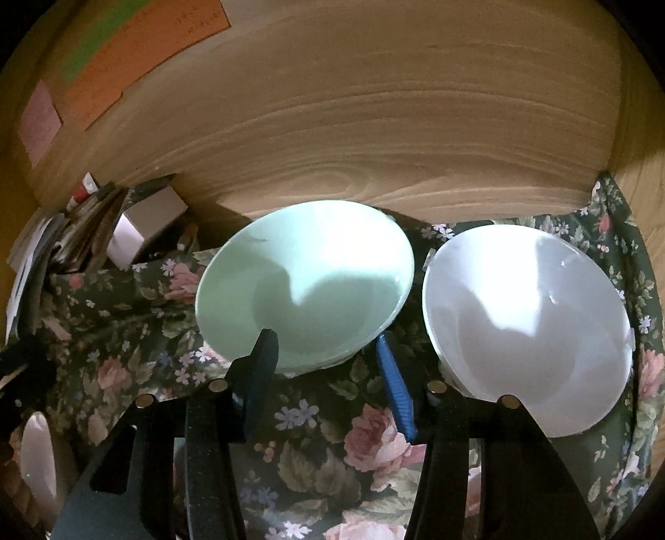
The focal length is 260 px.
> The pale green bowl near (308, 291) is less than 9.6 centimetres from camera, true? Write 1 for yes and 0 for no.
0
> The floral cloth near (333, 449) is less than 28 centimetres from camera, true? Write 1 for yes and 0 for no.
1
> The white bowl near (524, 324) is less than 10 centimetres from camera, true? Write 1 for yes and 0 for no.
0
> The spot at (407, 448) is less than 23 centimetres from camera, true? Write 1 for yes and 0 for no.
1
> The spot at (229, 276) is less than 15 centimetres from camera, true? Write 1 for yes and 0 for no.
0
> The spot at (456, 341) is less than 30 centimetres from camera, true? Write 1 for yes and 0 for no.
1
